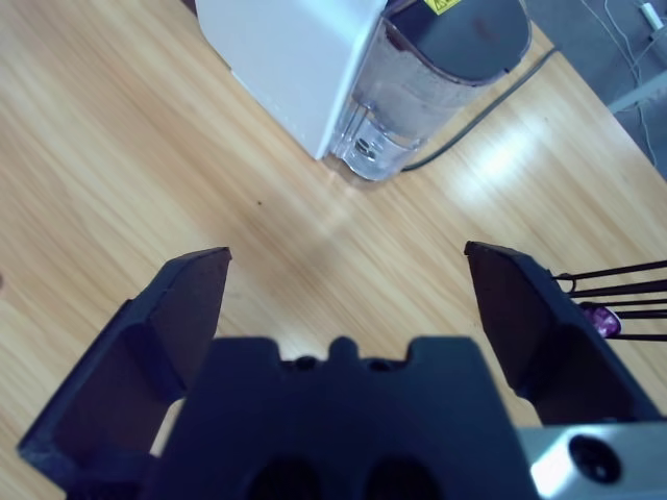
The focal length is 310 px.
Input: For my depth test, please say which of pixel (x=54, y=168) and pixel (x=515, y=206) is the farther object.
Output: Pixel (x=515, y=206).
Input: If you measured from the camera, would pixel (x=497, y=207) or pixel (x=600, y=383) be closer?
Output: Pixel (x=600, y=383).
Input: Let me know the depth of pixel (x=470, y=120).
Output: Approx. 38.4 centimetres.
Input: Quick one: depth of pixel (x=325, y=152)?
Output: Approx. 30.8 centimetres.
